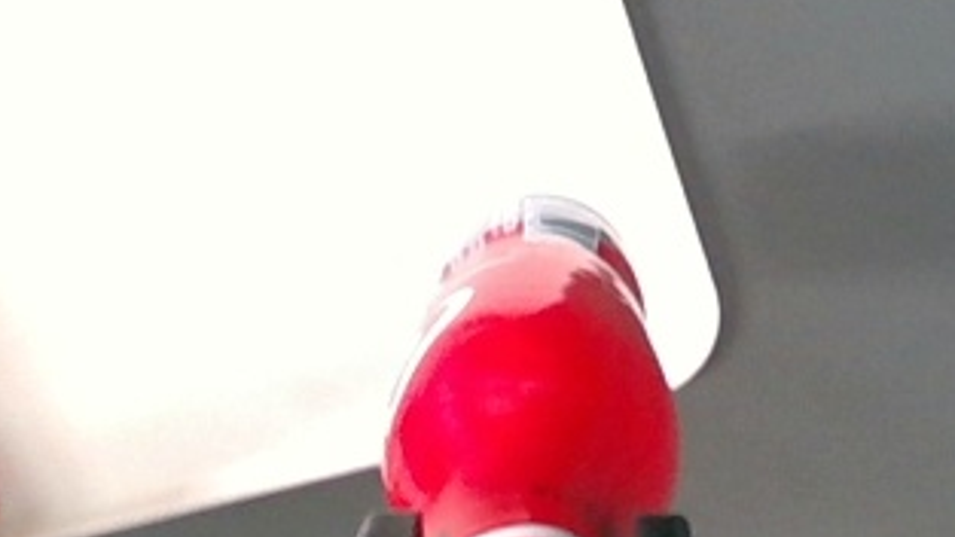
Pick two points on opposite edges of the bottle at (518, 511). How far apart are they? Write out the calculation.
True size: about 3.5 cm
Opposite edges: (416, 511), (660, 511)
Apparent size = 660 - 416 = 244 px
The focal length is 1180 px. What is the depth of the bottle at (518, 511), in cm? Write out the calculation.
Distance from the camera = focal length * true size / apparent size = 1180 * 3.5 / 244 = 16.9 cm
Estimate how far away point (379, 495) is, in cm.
45.4
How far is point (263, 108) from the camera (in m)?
0.417
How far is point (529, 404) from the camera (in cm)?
16.3
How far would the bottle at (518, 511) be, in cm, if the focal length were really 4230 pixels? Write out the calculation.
Distance from the camera = focal length * true size / apparent size = 4230 * 3.5 / 244 = 60.7 cm
